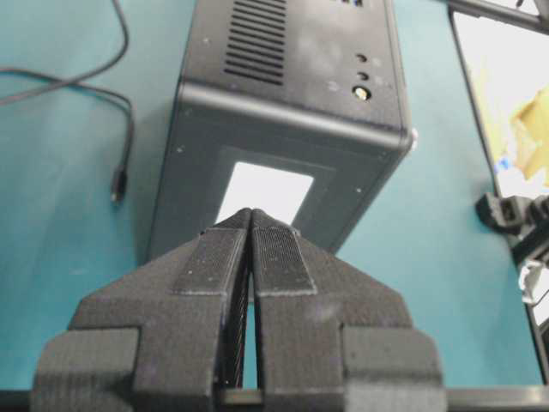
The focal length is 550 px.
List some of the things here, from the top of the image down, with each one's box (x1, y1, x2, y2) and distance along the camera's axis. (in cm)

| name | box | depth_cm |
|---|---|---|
| black cable | [0, 0, 135, 202] | 43.6 |
| black metal box | [149, 0, 413, 258] | 26.3 |

